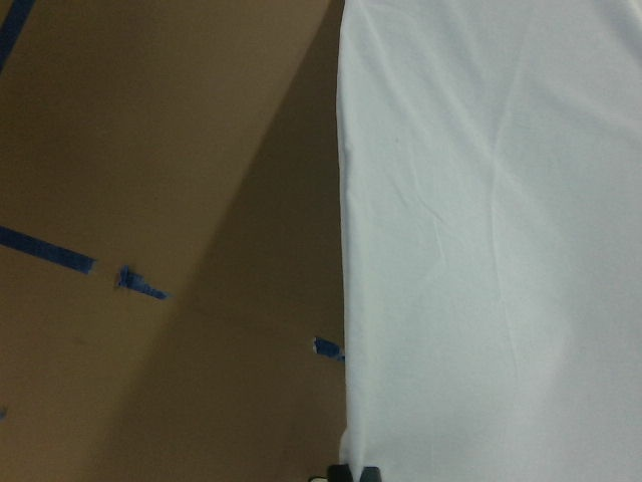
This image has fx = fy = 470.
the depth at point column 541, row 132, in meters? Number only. 0.374
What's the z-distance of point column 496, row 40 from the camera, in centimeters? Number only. 36.8
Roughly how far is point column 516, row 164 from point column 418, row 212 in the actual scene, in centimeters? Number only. 9.8
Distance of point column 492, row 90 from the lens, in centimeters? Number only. 36.2
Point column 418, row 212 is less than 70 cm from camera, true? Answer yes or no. Yes
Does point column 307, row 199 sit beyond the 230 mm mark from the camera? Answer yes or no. Yes
